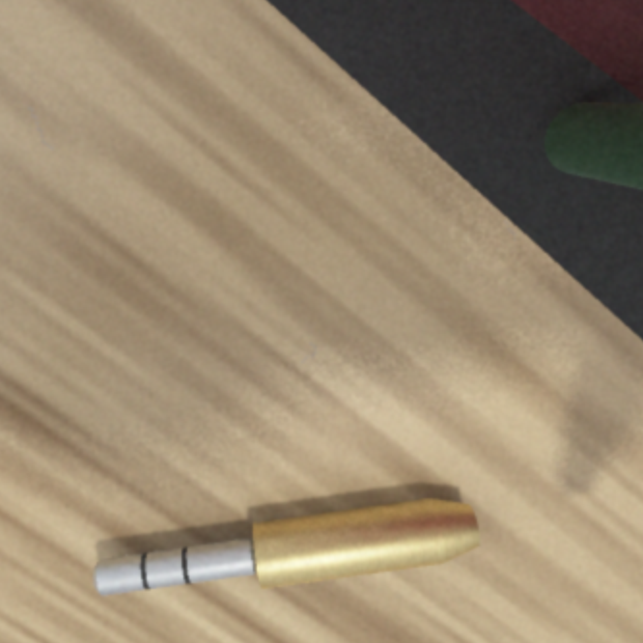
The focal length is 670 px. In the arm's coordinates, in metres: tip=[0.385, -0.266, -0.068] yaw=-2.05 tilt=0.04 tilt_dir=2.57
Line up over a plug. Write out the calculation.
Plug: at (307, 549)
Where the gripper would land: (291, 468)
Offset right in the picture ~ 0.003 m
Offset up in the picture ~ -0.010 m
Picture right, in the arm's axes = (cos(yaw), sin(yaw)) = (cos(-2.05), sin(-2.05)) = (-0.461, -0.887)
Picture up, in the arm's axes = (-sin(yaw), cos(yaw)) = (0.887, -0.461)
Move = offset right * picture right + offset up * picture up = 0.003 * (-0.461, -0.887) + (-0.010) * (0.887, -0.461) = (-0.010, 0.002) m
Goal = tip + move = (0.385, -0.266) + (-0.010, 0.002) = (0.375, -0.264) m
Distance to move = sqrt((-0.010)**2 + 0.002**2) = 0.010 m
Lined up already (within 0.02 m)? 0.010 < 0.02, so yes
